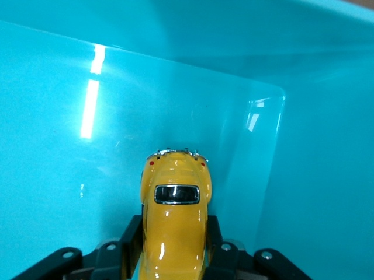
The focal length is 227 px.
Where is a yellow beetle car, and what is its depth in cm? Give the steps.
Pixel: (173, 225)
Edges: (143, 215), (207, 215)
Size in pixels = 207 − 143 = 64 px
Real size ≈ 3.9 cm
Distance from the camera = focal length × real size / size in pixels = 227 × 3.9 / 64 = 13.8 cm
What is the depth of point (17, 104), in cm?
15.9
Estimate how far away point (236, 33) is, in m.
0.120
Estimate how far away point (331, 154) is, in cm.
14.9
